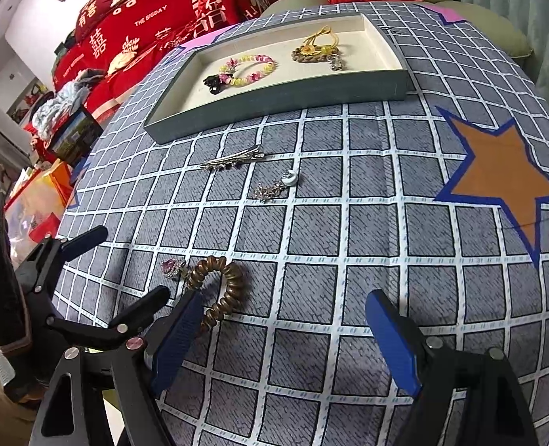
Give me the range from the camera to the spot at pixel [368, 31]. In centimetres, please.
Its depth is about 24.9 cm.
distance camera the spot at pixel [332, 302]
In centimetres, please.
13.7 cm, roughly.
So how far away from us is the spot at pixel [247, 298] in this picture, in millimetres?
Roughly 155 mm.
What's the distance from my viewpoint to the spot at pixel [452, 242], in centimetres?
It's about 12.6 cm away.
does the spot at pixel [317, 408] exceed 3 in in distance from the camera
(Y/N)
Y
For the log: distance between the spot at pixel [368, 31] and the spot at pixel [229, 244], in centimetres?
Estimated: 34.1 cm.
